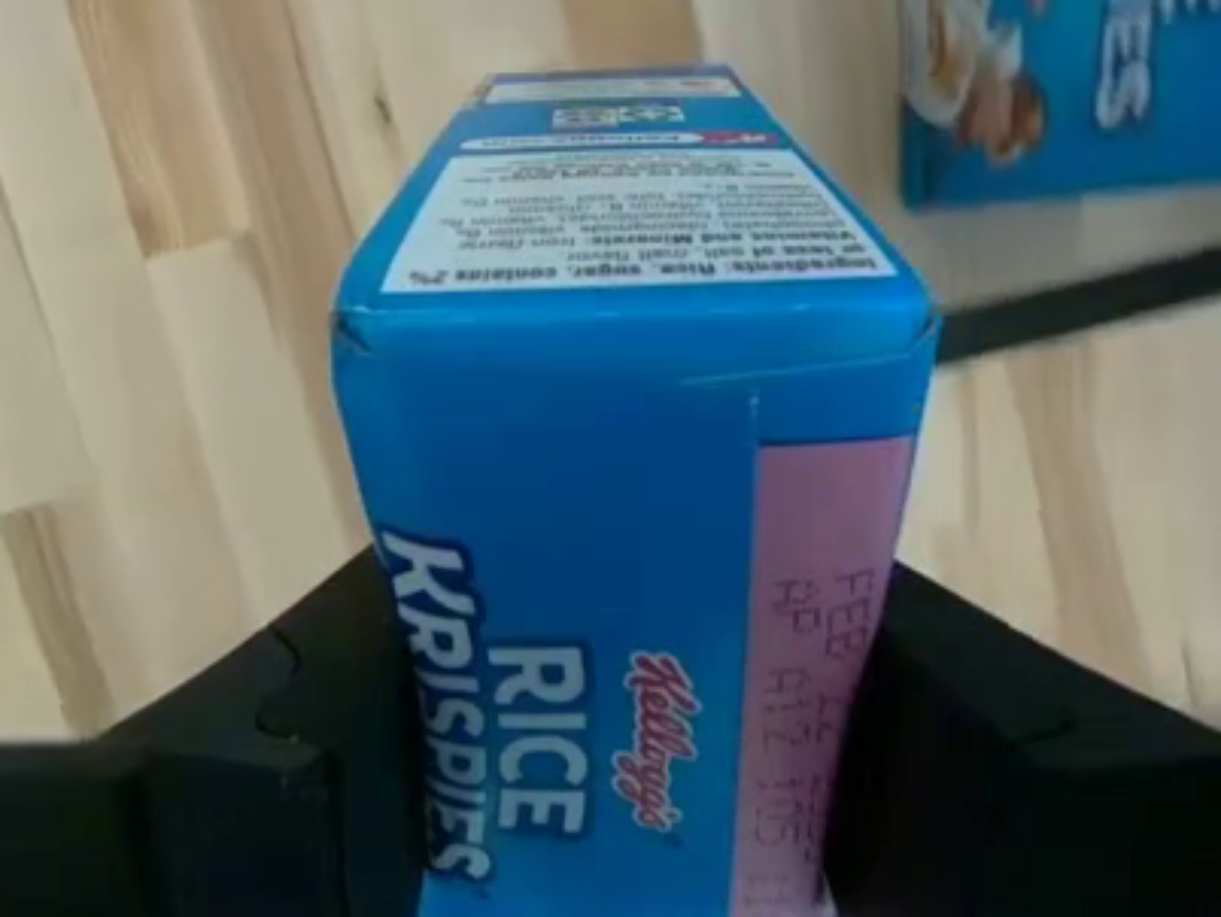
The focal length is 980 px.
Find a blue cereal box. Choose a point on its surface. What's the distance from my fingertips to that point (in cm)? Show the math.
Where the fingertips would meet: at (602, 550), depth: about 10.9 cm
Blue cereal box: at (636, 320), depth: about 6.2 cm
Ahead = object depth - fingertip depth = 6.2 - 10.9 = -4.7 cm
Right of the fingertips: about -0.2 cm
Down from the fingertips: about -2.3 cm
Total distance = sqrt(ahead^2 + right^2 + down^2) = sqrt((-4.7)^2 + (-0.2)^2 + (-2.3)^2) = 5.2 cm
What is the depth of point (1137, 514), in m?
0.384
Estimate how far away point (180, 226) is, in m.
0.371
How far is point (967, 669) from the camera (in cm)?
6.8
